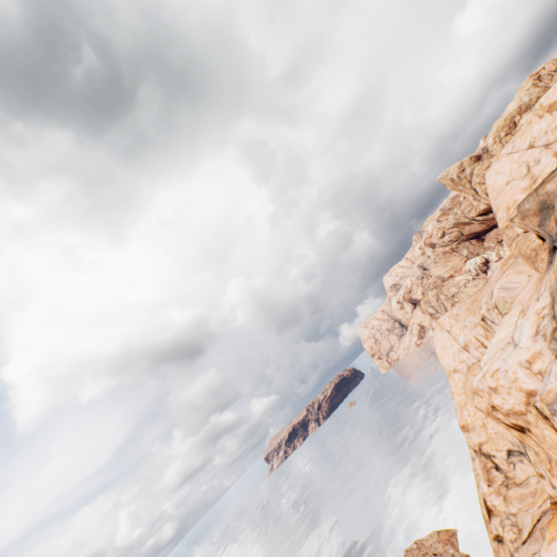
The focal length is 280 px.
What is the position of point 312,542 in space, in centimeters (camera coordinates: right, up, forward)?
(803, -6171, 6506)

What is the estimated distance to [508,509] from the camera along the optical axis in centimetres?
2881

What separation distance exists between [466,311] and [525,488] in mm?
19151

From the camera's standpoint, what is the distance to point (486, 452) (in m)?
33.8

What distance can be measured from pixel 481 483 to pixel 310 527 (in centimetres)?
6025

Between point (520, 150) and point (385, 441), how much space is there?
7728cm

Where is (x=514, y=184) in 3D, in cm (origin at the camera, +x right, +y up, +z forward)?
(2373, 948, 2797)

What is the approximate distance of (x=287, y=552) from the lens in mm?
72062

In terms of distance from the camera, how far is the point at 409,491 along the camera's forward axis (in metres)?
50.9

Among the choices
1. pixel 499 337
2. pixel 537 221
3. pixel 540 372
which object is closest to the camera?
pixel 540 372

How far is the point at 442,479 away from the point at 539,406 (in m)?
48.5

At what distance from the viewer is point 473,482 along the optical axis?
40.3 meters

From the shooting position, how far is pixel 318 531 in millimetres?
67562

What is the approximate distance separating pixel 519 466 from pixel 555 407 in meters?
30.9

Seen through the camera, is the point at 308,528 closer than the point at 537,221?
No

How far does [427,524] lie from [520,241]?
4294 cm

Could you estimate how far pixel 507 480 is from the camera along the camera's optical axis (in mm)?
31016

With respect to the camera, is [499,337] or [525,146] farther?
[525,146]

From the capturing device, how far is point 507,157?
29812 mm

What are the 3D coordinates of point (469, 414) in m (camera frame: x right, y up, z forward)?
(24.18, -17.24, 35.25)

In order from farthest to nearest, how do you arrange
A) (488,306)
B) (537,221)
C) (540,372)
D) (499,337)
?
(488,306) → (499,337) → (537,221) → (540,372)

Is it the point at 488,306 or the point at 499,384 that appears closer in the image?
the point at 499,384

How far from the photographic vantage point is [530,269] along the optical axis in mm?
22031
